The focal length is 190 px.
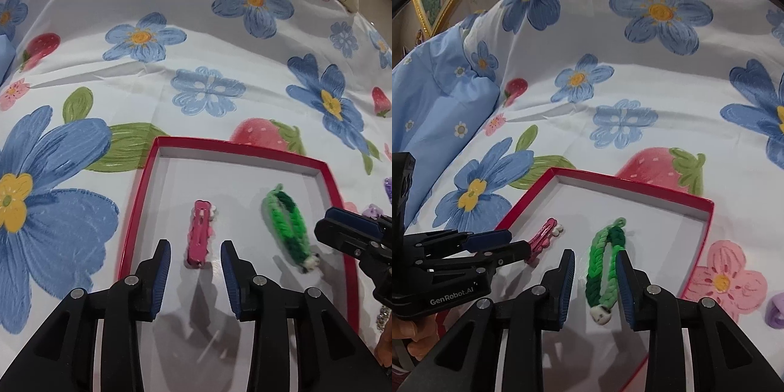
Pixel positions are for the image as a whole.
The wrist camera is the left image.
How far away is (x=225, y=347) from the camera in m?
0.112

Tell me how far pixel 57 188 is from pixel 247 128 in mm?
236

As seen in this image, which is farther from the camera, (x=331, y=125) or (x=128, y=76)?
(x=331, y=125)

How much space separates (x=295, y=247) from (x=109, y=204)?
0.571ft

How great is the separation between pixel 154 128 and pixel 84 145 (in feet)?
0.281

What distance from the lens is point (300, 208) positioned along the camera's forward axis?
0.607 ft

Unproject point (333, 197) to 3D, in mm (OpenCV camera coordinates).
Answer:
(162, 1, 177)

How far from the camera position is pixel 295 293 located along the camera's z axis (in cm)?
6.9

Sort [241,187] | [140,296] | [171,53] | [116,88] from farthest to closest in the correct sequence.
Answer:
[171,53] → [116,88] → [241,187] → [140,296]

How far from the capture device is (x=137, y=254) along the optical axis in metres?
0.138

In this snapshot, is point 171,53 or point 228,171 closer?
point 228,171

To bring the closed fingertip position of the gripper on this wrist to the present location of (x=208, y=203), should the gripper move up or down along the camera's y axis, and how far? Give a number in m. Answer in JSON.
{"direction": "up", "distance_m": 0.029}

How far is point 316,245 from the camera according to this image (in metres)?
0.164

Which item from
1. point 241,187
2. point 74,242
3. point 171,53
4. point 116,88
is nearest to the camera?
point 74,242

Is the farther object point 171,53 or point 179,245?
point 171,53

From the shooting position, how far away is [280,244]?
0.162 meters

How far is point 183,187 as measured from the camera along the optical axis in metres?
0.181

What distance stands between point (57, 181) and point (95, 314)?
14.6 centimetres

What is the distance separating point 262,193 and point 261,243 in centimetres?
5.5

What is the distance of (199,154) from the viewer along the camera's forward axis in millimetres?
198

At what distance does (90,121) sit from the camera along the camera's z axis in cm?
18.9

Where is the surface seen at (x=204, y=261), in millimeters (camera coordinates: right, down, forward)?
(7, 52, 141)

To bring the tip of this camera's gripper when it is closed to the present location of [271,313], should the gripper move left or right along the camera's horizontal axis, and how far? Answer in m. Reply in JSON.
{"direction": "right", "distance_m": 0.030}

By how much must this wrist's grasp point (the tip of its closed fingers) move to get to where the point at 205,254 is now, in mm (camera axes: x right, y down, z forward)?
(8, 9, 10)

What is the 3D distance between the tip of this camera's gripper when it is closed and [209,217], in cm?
3.8

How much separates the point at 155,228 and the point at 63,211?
0.297 ft

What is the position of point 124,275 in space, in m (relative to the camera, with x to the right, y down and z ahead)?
(-0.052, 0.058, 0.119)
